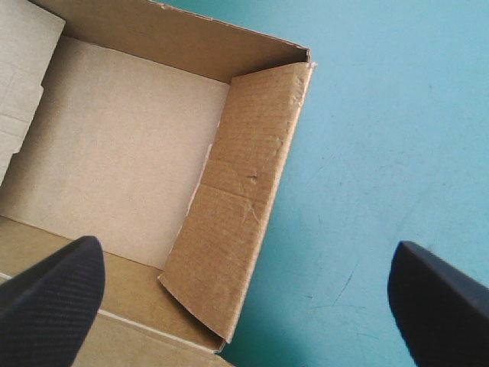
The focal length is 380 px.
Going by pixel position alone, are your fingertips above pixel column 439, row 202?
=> No.
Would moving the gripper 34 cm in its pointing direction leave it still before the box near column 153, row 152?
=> no
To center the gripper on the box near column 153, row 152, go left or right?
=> Should be left.
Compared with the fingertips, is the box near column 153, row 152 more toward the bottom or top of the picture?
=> The box near column 153, row 152 is nearer the top of the picture than the fingertips.
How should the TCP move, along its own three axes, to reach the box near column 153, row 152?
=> It's 8.3 cm left, 3.6 cm down and 22.0 cm forward.
